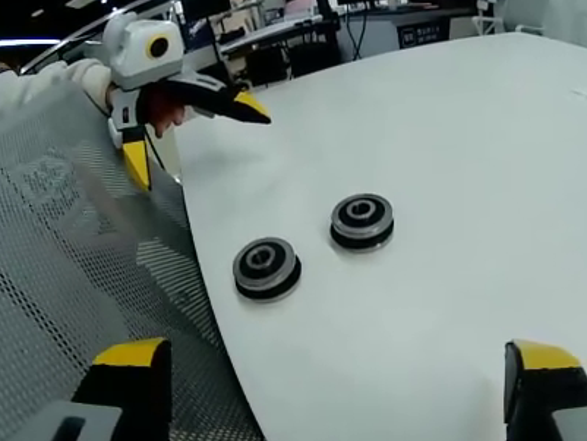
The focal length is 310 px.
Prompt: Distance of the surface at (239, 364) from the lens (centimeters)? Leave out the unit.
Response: 16.2

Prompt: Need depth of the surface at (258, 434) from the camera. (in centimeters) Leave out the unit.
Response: 13.4

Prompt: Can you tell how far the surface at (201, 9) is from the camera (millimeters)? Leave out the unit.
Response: 2890

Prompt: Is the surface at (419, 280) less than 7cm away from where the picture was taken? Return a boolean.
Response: False

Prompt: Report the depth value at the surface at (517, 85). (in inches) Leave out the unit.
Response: 14.3

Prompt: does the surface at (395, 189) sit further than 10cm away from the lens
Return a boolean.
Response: True

